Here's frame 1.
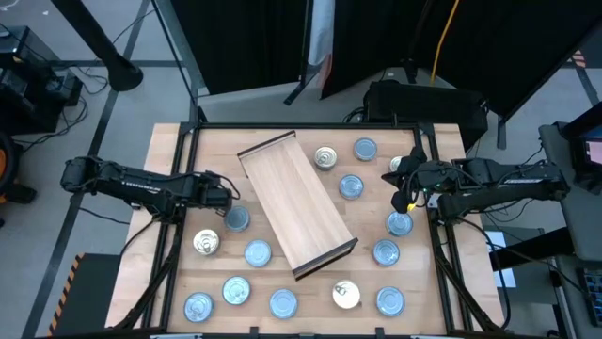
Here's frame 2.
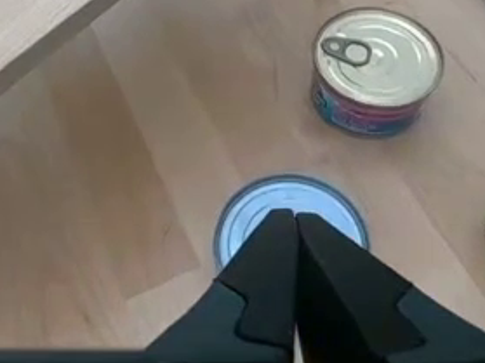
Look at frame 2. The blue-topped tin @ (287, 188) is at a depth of 32.2 cm.
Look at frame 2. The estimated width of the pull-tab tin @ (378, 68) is 7.9 cm.
